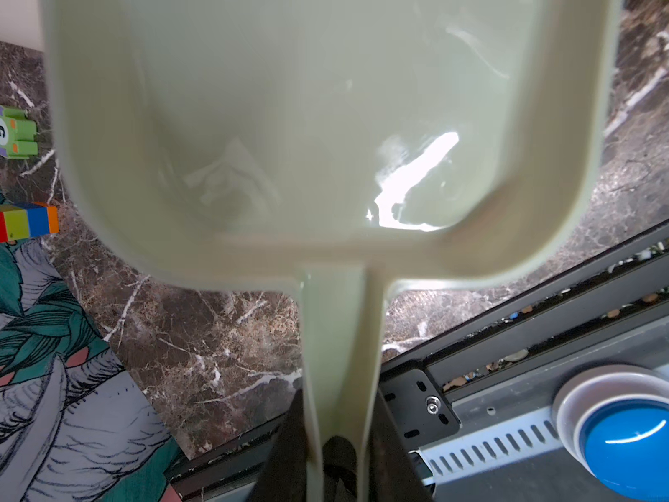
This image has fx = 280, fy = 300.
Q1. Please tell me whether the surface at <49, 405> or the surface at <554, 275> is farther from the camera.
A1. surface at <49, 405>

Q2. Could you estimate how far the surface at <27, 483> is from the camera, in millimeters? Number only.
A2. 322

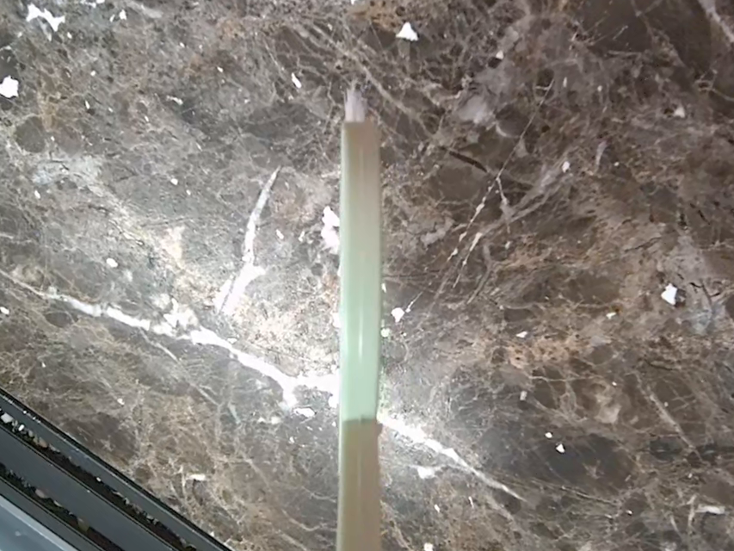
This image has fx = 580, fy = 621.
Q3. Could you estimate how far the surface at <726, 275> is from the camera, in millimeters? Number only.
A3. 241

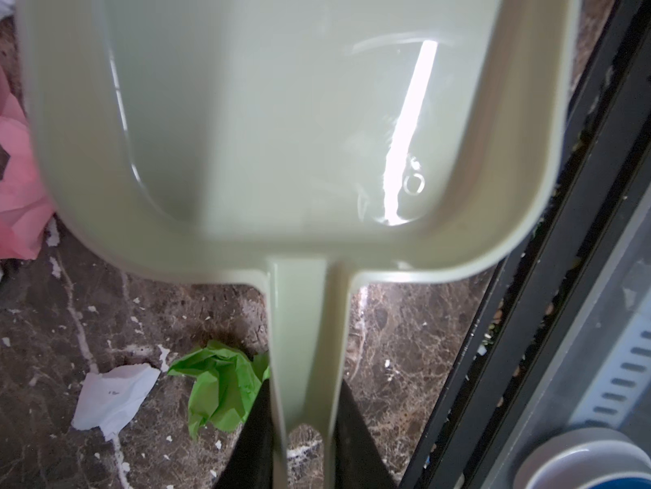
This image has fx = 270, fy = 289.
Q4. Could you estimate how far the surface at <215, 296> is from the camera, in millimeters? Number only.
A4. 157

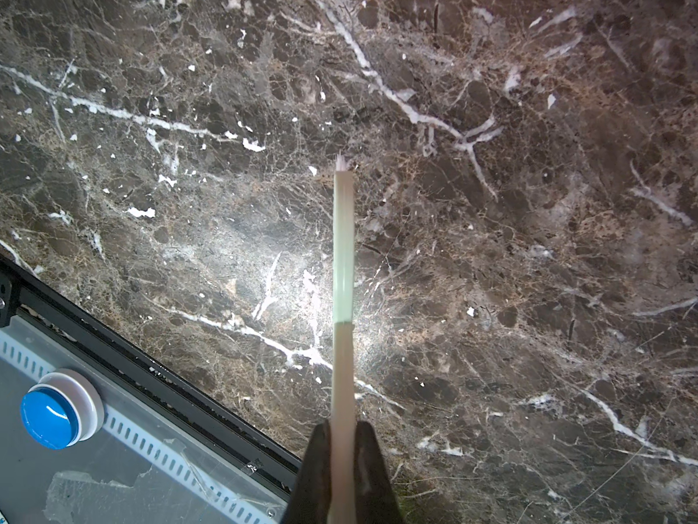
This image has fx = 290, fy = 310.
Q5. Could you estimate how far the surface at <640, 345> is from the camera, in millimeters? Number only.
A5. 240

